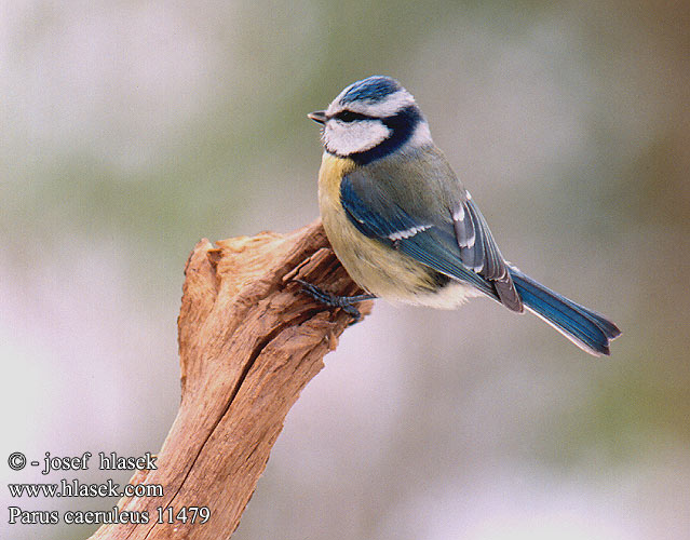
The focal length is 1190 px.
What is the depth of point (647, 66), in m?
0.439
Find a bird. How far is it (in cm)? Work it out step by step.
Position in the image: (417, 218)
Endpoints: (310, 115), (598, 354)
Apparent size = √((598 - 310)² + (354 - 115)²) = 374 px
Physical size ≈ 11.0 cm
Depth = focal length · physical size / apparent size = 1190 · 11.0 / 374 = 35.0 cm
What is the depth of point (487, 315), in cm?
43.8
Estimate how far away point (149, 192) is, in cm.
42.0
